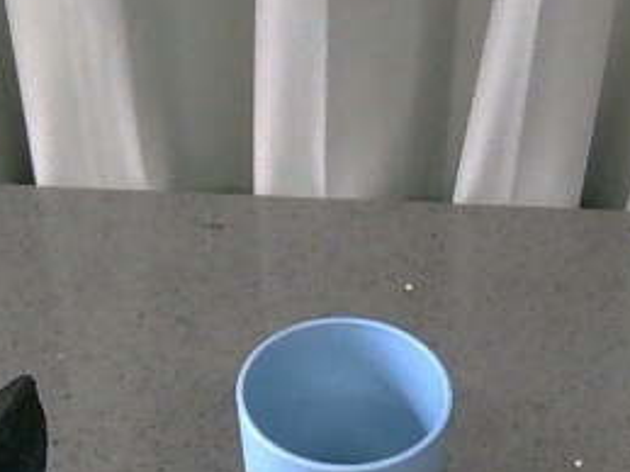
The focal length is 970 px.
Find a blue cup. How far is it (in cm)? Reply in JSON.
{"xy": [341, 400], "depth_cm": 40.0}
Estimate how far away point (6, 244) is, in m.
0.613
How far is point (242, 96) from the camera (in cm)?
64.7
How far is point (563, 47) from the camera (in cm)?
58.1
